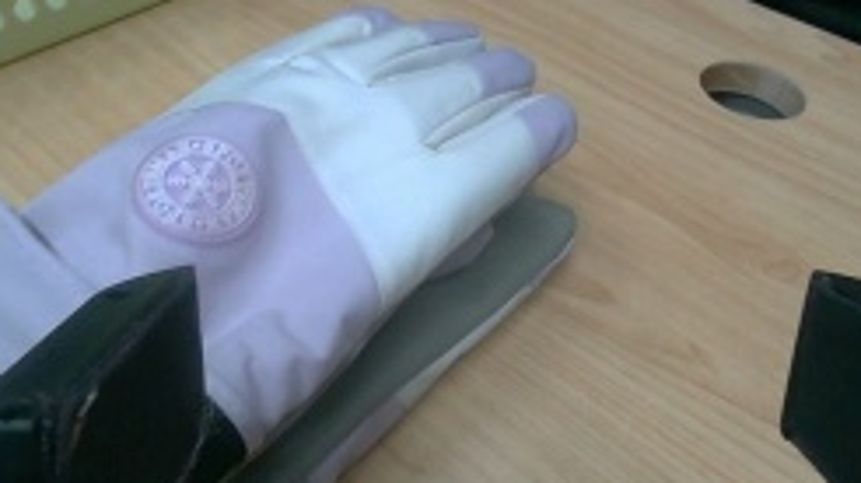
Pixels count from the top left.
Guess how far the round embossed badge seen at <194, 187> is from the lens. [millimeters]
Roughly 179 millimeters.
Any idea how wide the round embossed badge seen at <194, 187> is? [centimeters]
The round embossed badge seen at <194, 187>: about 2.8 centimeters.
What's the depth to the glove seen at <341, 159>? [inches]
The depth is 7.8 inches.
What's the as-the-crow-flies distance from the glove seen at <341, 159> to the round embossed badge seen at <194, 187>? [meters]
They're about 0.039 meters apart.
